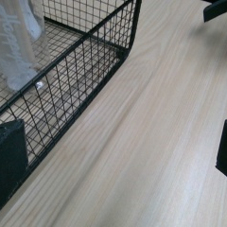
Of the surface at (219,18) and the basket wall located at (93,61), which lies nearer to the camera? It looks like the basket wall located at (93,61) is nearer.
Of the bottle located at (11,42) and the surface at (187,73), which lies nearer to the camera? It looks like the bottle located at (11,42) is nearer.
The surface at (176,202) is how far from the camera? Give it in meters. 0.207 m, roughly.
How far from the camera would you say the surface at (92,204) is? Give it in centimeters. Depth: 19.8 cm.
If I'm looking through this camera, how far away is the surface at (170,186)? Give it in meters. I'd estimate 0.216 m.
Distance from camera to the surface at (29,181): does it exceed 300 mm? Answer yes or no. no
